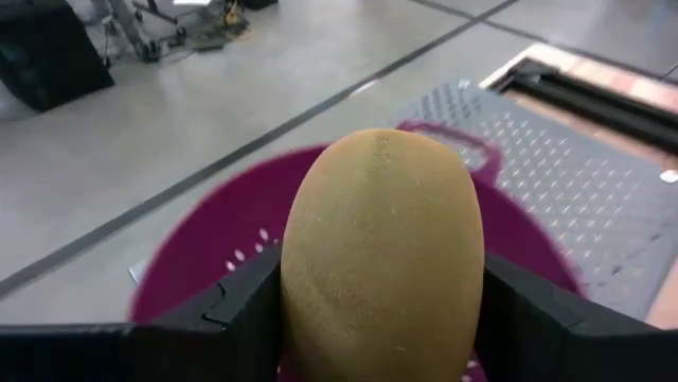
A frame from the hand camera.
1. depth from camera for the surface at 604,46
around 7.8 ft
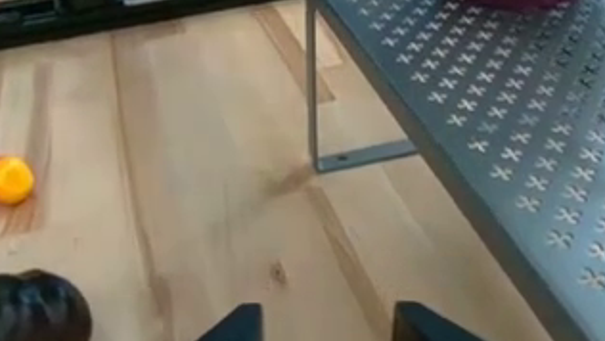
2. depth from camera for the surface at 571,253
around 0.6 ft
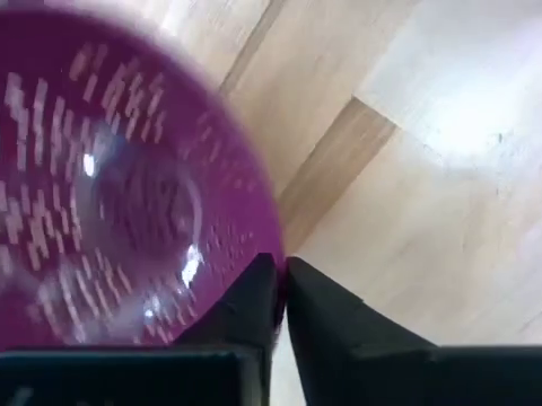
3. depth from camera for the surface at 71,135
around 0.5 ft
